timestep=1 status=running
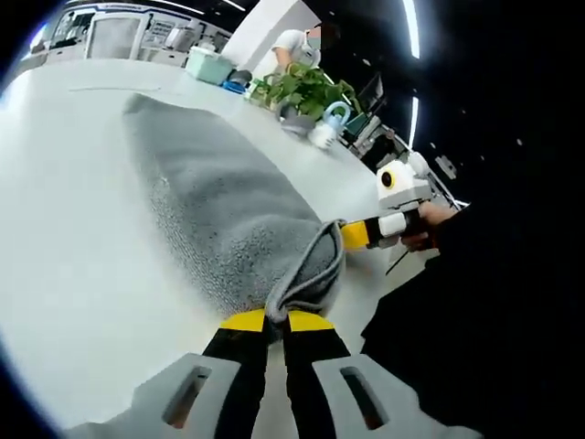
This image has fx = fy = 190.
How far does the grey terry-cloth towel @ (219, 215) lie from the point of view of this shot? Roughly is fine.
139mm
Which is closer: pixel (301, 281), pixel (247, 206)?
Pixel (301, 281)
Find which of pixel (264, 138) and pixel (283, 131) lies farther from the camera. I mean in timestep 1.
Pixel (283, 131)
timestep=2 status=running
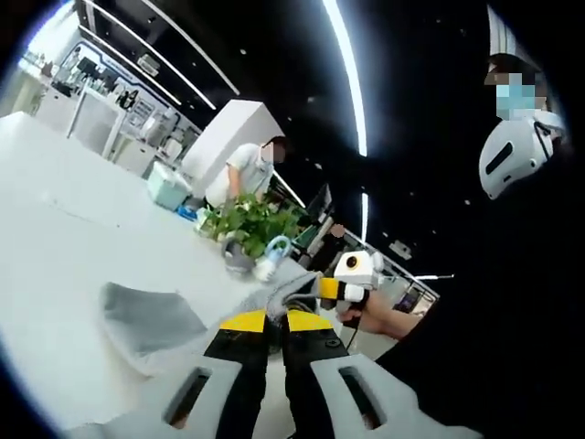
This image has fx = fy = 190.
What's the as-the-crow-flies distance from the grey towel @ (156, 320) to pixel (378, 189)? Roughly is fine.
3923mm
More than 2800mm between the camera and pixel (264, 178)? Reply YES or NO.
NO
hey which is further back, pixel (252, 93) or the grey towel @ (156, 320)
Pixel (252, 93)
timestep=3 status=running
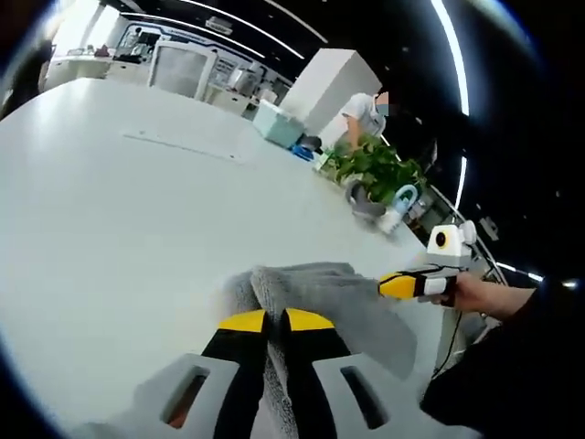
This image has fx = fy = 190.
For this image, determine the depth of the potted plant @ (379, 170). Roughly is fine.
605mm
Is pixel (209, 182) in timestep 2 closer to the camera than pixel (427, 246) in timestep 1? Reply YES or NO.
NO
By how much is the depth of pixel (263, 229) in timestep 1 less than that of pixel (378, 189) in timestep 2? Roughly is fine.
3317mm
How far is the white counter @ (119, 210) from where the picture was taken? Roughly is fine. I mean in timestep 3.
144mm
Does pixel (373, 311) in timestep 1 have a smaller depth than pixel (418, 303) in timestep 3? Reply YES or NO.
YES
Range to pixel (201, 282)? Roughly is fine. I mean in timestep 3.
152mm
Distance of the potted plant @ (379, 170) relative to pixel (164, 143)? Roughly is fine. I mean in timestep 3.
644mm
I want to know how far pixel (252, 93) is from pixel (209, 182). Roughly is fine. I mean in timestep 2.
1944mm
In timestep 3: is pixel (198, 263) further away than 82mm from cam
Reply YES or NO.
YES
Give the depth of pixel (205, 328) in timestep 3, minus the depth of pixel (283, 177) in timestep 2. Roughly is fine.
-5156mm
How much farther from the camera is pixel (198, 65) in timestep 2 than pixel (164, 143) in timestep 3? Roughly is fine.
2555mm
